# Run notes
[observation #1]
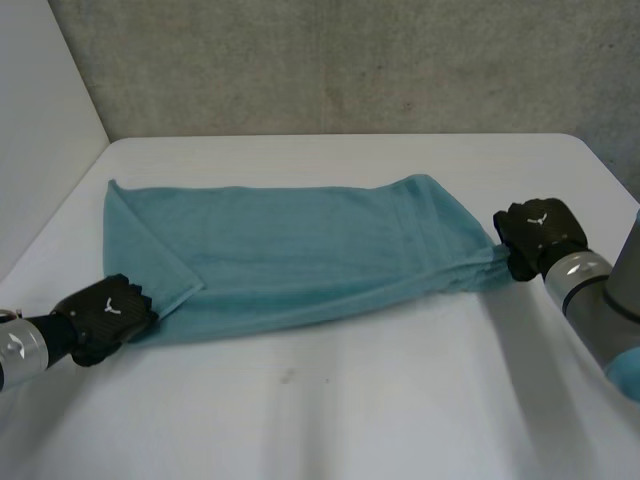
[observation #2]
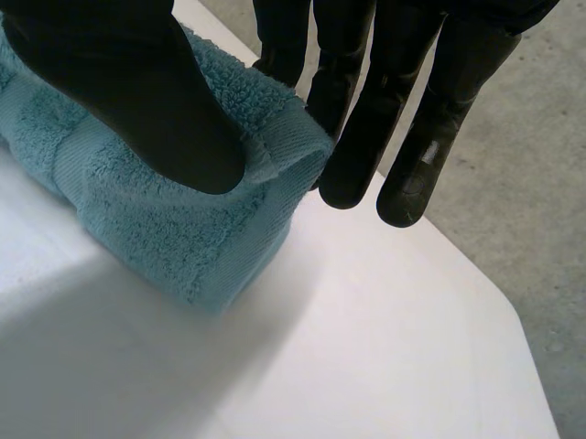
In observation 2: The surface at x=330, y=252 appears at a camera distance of 320 mm.
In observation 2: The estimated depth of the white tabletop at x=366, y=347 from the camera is 259 mm.
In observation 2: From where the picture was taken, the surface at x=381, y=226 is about 449 mm away.
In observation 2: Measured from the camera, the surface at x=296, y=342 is 218 mm away.
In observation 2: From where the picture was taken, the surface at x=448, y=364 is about 319 mm away.
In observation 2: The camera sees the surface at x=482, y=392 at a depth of 324 mm.
